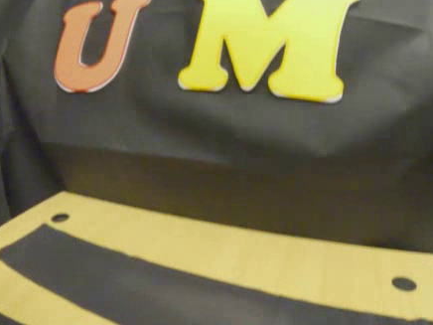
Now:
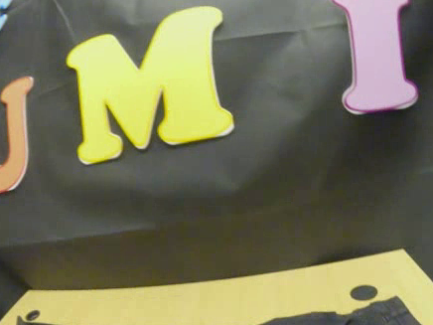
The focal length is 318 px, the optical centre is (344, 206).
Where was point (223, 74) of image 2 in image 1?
[346, 47]
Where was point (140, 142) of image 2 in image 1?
[246, 84]
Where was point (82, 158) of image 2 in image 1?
[181, 82]
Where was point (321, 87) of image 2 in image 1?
[431, 88]
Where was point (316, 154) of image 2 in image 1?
[406, 145]
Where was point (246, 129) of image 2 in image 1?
[352, 103]
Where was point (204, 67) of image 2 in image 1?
[332, 35]
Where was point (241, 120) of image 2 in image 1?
[350, 94]
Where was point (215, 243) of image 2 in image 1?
[279, 199]
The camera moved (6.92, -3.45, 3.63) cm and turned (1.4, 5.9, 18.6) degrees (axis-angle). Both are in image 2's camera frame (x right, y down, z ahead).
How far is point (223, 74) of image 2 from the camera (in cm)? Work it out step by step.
In image 1: (346, 47)
Lens distortion: too large to triangulate
Depth ≈ 51.9 cm
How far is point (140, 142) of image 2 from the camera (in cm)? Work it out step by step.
In image 1: (246, 84)
Lens distortion: too large to triangulate
Depth ≈ 52.1 cm
